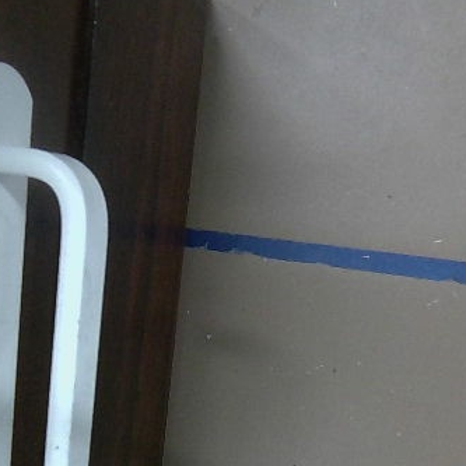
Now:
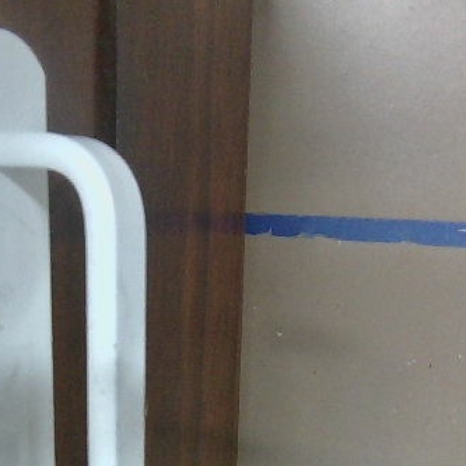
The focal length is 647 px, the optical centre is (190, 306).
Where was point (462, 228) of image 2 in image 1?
[366, 255]
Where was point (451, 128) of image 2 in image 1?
[362, 170]
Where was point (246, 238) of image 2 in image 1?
[185, 250]
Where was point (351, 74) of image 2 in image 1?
[283, 117]
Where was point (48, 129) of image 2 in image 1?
[31, 145]
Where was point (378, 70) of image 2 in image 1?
[306, 116]
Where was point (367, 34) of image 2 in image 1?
[298, 85]
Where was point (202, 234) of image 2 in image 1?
[147, 243]
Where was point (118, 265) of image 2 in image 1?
[85, 257]
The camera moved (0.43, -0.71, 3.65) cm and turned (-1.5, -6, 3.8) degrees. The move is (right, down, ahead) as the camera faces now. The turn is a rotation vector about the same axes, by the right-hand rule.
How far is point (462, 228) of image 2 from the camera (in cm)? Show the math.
Match in image 1: (366, 255)
Lens distortion: small
With the camera's turn undone = (366, 255) rotated by (1.5, 6, -3.8) degrees = (437, 222)
Parallax in x = 437 - 462 = -25 px
Pixels from centre = 437 - 190 = 247 px
Depth = (focal length * move right - pixels from centre * move ahead) / parallax = (647 * 0.43 - 247 * 3.65) / (-25) = (278.21 - 901.55) / (-25) = -623.34 / (-25) = 24.9 cm
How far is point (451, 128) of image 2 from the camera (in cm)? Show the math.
Match in image 1: (362, 170)
Lens distortion: small
With the camera's turn undone = (362, 170) rotated by (1.5, 6, -3.8) degrees = (428, 133)
Parallax in x = 428 - 451 = -23 px
Pixels from centre = 428 - 190 = 238 px
Depth = (focal length * move right - pixels from centre * move ahead) / parallax = (647 * 0.43 - 238 * 3.65) / (-23) = (278.21 - 868.7) / (-23) = -590.49 / (-23) = 25.7 cm
